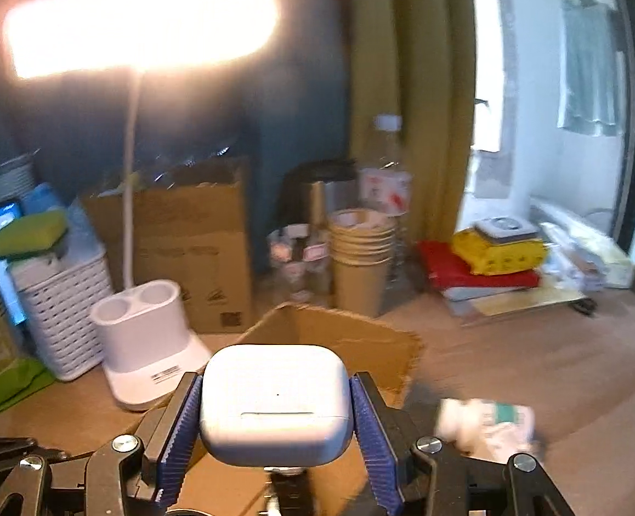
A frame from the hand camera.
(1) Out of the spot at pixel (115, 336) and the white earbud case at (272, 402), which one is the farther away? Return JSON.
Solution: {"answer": "spot at pixel (115, 336)"}
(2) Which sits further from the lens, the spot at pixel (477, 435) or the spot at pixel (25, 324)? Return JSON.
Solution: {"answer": "spot at pixel (25, 324)"}
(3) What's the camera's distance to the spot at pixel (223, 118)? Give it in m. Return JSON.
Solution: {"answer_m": 0.360}
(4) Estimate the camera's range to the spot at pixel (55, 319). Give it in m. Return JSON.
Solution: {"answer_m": 0.242}
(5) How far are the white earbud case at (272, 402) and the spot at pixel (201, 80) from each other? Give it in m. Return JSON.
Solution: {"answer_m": 0.363}
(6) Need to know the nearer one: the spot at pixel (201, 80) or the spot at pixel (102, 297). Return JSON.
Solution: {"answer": "spot at pixel (102, 297)"}
